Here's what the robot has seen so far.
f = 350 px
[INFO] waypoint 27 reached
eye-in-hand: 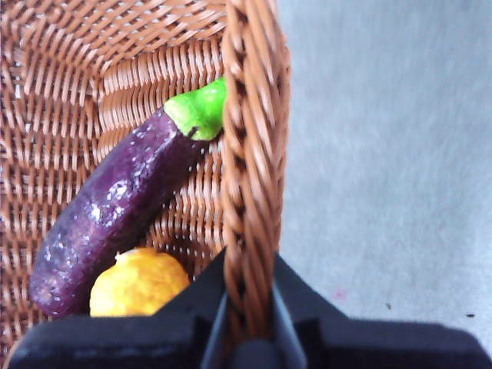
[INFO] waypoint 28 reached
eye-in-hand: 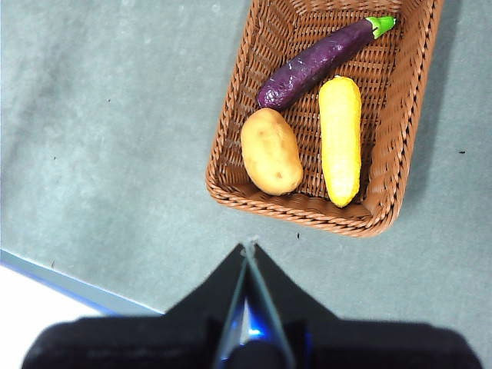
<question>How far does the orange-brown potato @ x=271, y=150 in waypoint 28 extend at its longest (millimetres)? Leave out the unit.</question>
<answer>89</answer>
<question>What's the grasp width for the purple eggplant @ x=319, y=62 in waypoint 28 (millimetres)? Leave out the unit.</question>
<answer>31</answer>
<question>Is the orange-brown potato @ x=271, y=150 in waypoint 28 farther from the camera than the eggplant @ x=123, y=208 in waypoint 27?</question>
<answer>Yes</answer>
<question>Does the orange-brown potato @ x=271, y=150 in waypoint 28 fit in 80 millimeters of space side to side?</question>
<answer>Yes</answer>
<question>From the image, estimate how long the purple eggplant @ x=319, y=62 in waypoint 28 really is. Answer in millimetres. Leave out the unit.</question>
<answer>154</answer>
